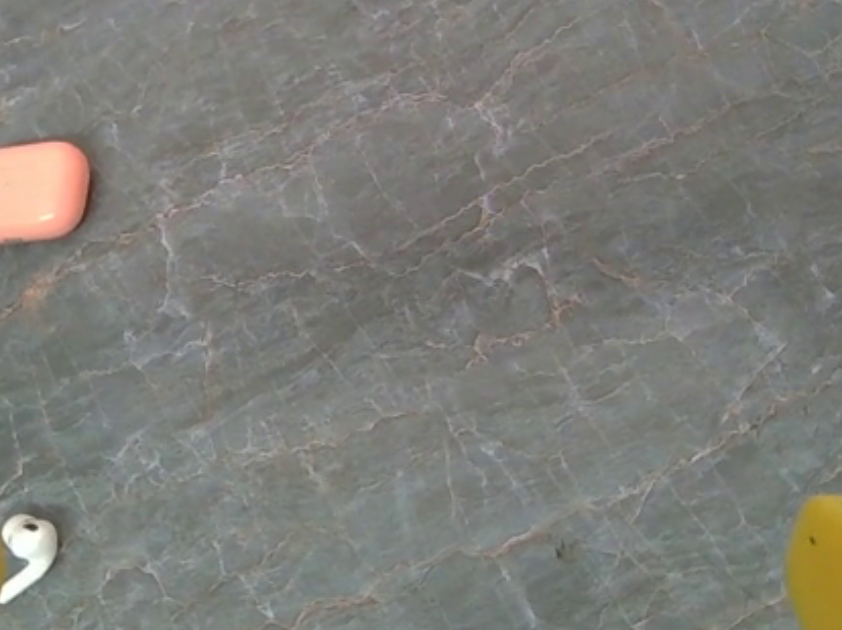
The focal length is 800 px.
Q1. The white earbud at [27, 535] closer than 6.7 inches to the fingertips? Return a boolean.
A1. false

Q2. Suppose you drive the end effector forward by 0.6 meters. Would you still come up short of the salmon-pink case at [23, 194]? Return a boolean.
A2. false

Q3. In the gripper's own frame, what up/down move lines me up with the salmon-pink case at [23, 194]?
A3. down: 2.4 inches

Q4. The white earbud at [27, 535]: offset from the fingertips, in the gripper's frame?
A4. left: 5.3 inches / down: 6.1 inches / forward: 5.7 inches

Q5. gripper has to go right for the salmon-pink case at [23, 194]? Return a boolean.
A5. false

